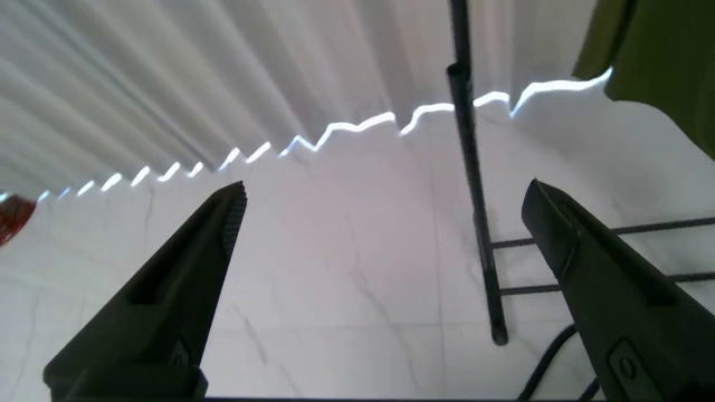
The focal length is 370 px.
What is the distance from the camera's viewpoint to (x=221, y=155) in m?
1.657

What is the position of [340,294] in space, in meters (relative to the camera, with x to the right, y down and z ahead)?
(-0.045, 0.301, 1.167)

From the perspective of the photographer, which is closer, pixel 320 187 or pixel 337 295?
pixel 337 295

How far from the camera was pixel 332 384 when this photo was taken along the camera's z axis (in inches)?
40.70

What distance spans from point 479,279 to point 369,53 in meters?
0.794

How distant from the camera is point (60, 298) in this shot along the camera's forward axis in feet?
5.250

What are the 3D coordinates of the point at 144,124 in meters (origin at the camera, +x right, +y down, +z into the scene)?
(-0.867, -0.315, 1.494)

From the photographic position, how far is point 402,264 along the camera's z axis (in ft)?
3.763

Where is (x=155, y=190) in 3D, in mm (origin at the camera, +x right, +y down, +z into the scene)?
(-960, -49, 1751)

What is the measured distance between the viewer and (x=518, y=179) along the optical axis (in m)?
1.167

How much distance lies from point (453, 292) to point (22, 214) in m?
2.347

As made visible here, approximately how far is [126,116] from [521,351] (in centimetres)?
163.7

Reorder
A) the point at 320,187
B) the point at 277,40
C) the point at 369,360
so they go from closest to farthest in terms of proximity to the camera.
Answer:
the point at 369,360
the point at 277,40
the point at 320,187

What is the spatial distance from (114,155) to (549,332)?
75.91 inches

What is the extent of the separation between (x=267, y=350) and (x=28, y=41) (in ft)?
4.277

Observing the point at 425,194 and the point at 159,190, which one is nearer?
the point at 425,194

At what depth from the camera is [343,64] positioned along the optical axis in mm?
1267

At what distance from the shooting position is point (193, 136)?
1545 millimetres

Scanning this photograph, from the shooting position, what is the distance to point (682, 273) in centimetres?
88.9

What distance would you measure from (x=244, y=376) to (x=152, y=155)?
3.744 feet

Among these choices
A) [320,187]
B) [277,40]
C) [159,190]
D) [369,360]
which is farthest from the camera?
[159,190]

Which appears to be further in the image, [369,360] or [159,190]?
[159,190]

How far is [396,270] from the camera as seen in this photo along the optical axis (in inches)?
44.99
